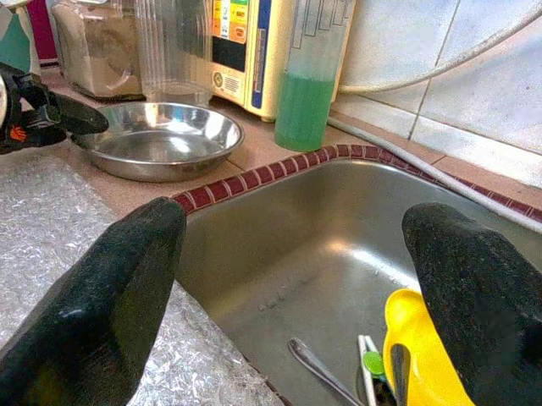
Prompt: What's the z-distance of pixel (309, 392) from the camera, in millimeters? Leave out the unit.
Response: 314

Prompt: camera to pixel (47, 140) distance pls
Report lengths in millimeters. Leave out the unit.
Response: 269

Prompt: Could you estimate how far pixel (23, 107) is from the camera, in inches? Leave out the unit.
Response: 10.5

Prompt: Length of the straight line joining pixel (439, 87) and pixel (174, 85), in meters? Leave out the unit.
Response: 0.336

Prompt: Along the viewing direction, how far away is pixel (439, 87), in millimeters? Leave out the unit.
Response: 422

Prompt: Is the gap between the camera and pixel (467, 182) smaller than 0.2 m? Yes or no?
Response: no

